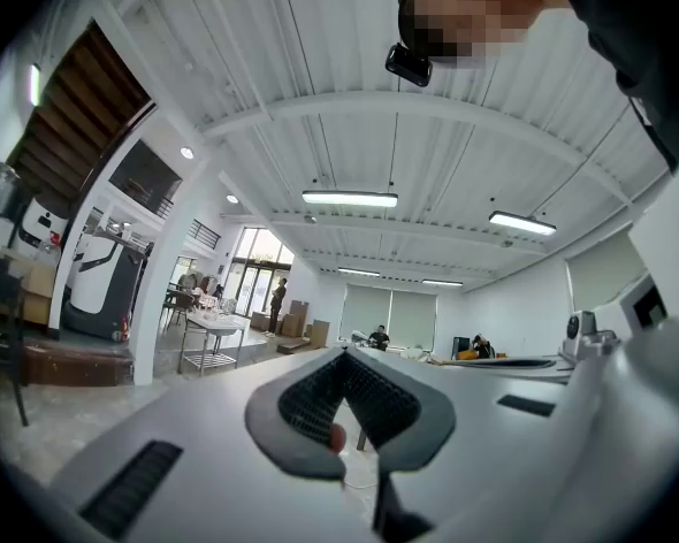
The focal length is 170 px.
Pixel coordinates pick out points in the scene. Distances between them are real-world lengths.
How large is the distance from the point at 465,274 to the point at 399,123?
4.241 m

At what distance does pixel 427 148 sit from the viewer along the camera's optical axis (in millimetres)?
1395

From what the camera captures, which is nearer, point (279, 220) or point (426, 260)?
point (279, 220)

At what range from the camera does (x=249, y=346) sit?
3031 mm

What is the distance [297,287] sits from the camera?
235.61 inches

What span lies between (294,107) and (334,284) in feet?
17.001

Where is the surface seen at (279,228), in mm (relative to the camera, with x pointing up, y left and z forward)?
(887, 1250, 3423)

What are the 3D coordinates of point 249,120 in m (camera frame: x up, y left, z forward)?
(1.383, 0.842, 1.173)

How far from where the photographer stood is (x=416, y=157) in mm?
1530

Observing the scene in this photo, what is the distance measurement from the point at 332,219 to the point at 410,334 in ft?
15.560

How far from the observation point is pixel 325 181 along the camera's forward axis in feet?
7.042

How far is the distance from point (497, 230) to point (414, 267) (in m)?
2.238

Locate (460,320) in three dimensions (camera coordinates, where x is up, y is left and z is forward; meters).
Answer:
(-1.679, -4.054, 5.024)

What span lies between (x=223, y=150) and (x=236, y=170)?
1.136ft

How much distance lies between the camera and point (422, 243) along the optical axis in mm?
3248

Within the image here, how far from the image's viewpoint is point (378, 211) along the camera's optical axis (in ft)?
8.435

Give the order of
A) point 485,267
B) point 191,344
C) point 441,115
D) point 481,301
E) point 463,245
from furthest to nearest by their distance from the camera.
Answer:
point 481,301 > point 485,267 > point 463,245 > point 191,344 > point 441,115

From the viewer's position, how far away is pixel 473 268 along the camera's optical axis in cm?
389.2

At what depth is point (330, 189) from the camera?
229.1cm

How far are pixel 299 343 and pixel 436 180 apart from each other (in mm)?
5084

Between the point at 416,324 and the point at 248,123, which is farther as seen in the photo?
the point at 416,324

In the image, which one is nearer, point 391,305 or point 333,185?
point 333,185

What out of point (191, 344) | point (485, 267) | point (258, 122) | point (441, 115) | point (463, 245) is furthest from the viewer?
point (485, 267)
